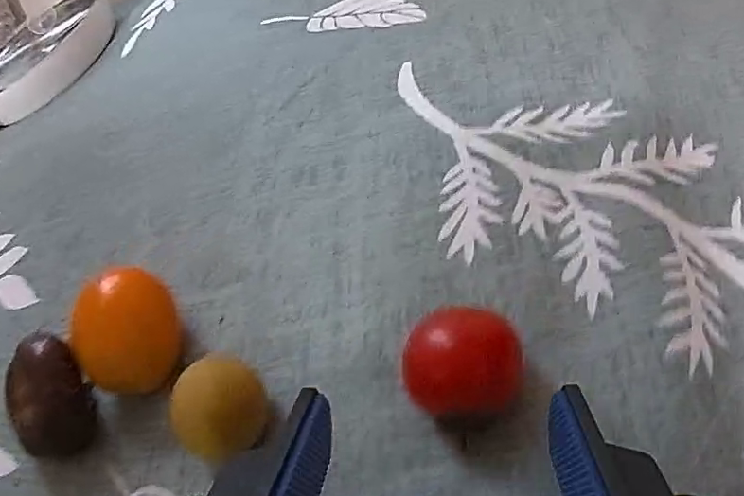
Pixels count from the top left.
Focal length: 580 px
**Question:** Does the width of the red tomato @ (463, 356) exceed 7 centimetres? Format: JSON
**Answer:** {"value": false}

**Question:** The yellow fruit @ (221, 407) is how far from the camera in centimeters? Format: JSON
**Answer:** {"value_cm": 13.7}

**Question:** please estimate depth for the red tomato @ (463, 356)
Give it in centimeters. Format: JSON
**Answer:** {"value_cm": 12.8}

